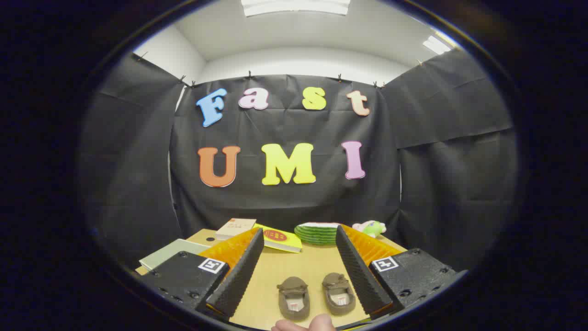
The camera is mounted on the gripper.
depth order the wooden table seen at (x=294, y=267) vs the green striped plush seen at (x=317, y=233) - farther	the green striped plush
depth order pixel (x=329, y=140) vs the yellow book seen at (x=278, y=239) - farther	pixel (x=329, y=140)
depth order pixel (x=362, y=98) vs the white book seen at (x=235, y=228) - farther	pixel (x=362, y=98)
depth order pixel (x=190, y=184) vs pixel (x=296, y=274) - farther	pixel (x=190, y=184)
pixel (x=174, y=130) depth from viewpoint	83.6 centimeters
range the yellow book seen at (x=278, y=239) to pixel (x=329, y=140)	74.4 centimeters
